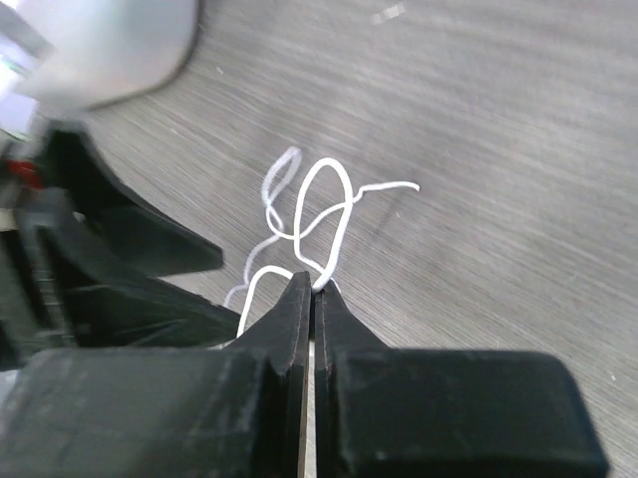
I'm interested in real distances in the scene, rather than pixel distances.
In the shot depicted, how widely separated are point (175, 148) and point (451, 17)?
0.847ft

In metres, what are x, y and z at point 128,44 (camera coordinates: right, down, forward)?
(-0.157, -0.159, 0.316)

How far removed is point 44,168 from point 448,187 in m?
0.216

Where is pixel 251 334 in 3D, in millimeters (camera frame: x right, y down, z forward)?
(-16, 22, 89)

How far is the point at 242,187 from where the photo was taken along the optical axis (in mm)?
326

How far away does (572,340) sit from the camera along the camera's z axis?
0.207 meters

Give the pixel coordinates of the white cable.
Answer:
[342, 223]

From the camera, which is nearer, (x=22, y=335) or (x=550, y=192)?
(x=22, y=335)

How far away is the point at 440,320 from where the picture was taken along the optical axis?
241 mm

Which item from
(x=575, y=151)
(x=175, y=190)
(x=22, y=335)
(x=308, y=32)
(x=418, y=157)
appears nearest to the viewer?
(x=22, y=335)

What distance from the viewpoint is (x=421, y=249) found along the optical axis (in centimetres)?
25.0

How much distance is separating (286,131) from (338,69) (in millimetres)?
61

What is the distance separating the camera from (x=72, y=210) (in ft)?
0.492

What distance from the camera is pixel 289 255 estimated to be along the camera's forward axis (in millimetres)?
297

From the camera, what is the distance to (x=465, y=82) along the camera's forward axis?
0.247 meters

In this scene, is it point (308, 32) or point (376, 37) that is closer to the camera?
point (376, 37)

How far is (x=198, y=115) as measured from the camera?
1.177 feet

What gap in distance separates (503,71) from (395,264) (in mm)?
136
